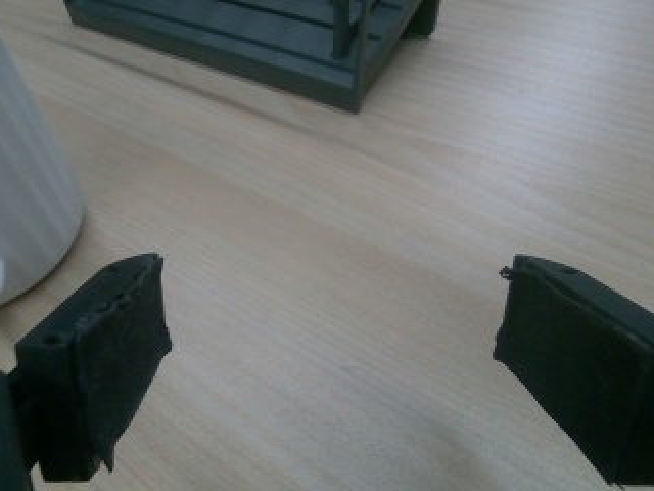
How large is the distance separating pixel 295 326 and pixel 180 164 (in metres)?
0.100

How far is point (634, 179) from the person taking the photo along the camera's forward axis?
0.634 ft

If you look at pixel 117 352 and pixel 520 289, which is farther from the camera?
pixel 520 289

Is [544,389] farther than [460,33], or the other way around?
[460,33]

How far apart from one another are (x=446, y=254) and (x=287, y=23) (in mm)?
159

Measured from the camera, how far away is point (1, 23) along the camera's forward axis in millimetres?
299

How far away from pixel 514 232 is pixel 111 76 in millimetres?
230

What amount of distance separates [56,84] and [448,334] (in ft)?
0.824

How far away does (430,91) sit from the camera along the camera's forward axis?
236mm

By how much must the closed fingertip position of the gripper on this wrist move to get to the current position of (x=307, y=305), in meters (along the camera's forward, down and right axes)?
(0.040, 0.014, -0.007)

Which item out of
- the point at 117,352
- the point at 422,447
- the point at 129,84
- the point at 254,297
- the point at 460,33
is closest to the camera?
the point at 117,352

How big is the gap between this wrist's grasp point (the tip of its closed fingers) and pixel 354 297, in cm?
4.4

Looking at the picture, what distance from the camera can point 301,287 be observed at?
15.7cm

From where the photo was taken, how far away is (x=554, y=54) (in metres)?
0.260

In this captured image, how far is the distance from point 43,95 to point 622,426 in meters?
0.288

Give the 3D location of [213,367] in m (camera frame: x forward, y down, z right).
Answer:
(0.137, 0.038, -0.036)

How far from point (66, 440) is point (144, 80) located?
0.757ft

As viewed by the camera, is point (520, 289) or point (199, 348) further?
point (199, 348)

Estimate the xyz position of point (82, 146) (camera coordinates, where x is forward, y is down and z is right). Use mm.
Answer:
(208, -49, -120)

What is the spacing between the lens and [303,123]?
0.716 feet

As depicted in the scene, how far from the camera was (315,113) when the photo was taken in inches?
8.81

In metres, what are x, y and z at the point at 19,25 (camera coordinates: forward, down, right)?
(0.297, -0.157, -0.219)

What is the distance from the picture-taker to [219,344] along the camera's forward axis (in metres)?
0.142

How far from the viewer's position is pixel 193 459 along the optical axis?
0.120 m

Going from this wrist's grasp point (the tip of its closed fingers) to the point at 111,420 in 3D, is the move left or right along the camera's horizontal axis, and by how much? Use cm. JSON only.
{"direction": "left", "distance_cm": 3.5}

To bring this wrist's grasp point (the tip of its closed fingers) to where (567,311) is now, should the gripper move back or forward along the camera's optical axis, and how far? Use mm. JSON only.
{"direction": "back", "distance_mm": 32}

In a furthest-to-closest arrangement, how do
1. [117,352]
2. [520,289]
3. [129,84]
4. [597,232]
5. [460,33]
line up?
[460,33], [129,84], [597,232], [520,289], [117,352]
